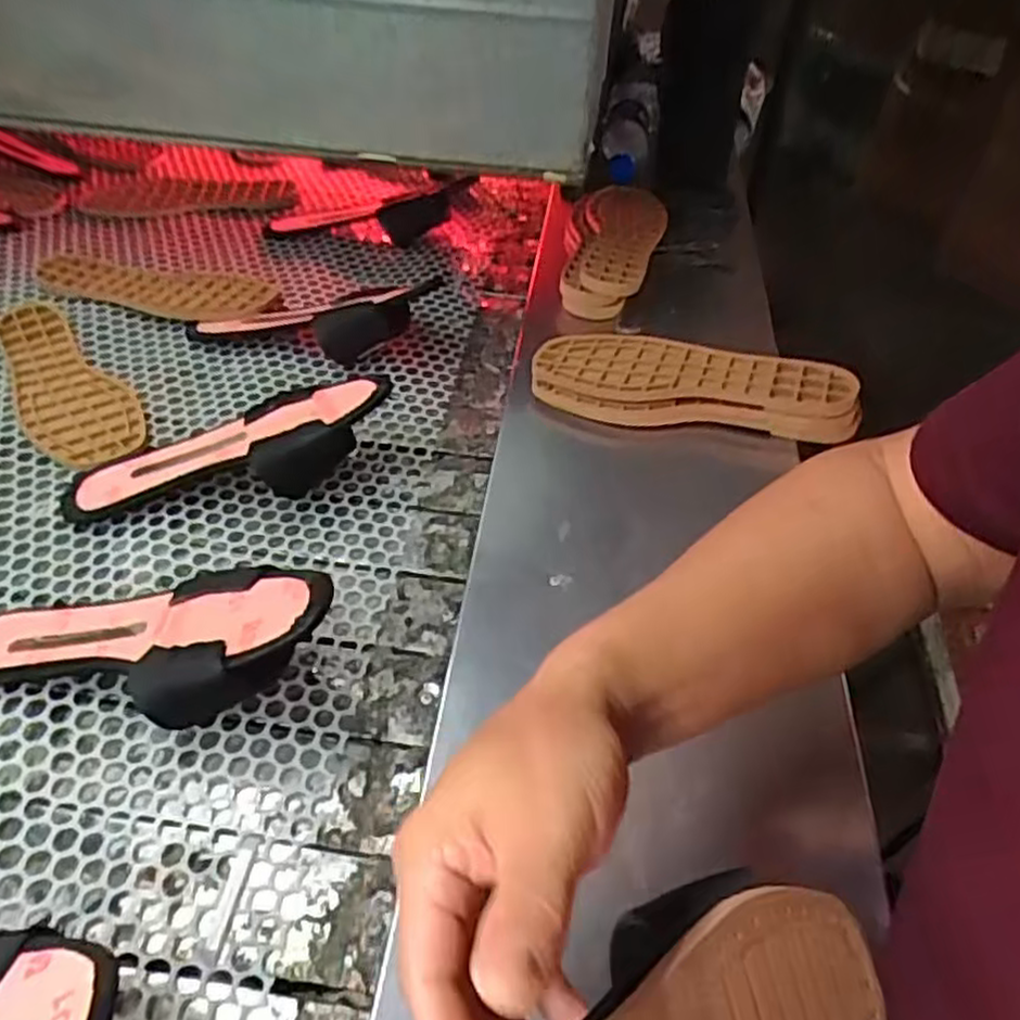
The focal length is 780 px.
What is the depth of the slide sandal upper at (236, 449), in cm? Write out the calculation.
Edges: (64, 511), (390, 380)
True size ≈ 27.2 cm
Apparent size = √((390 - 64)² + (511 - 380)²) = 351 px
Distance = focal length · true size / apparent size = 780 · 27.2 / 351 = 60.4 cm
